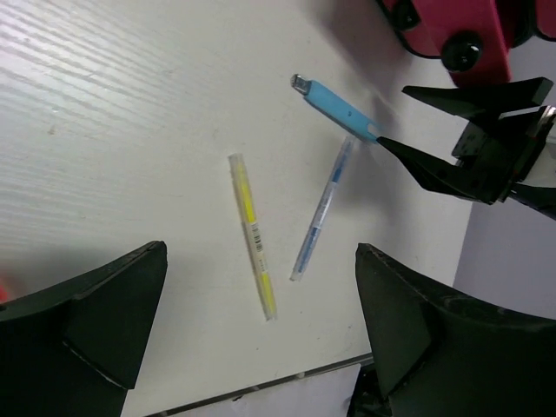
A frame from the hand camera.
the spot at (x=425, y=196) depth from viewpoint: 51.3 centimetres
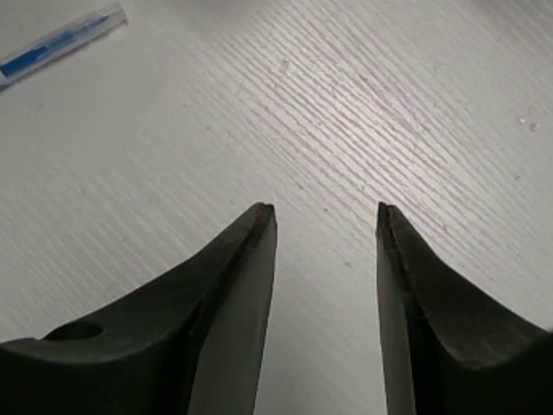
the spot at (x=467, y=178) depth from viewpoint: 25.3 centimetres
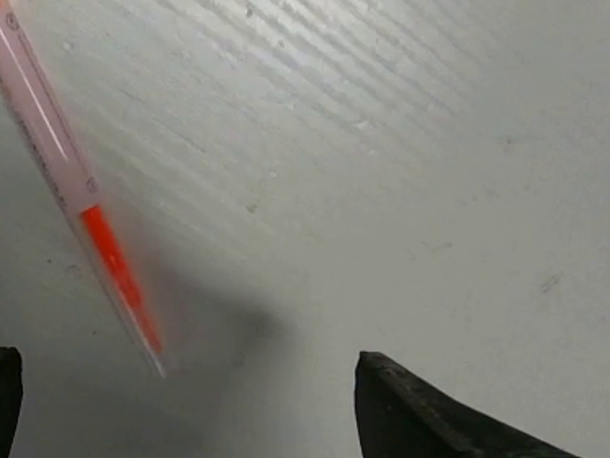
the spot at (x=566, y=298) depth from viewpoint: 21.2 centimetres
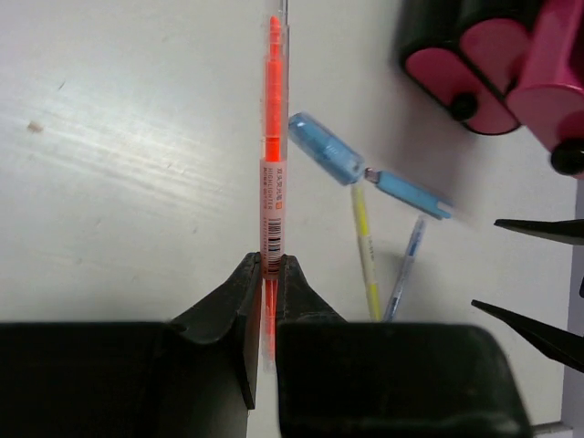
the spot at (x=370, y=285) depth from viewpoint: 35.2 centimetres
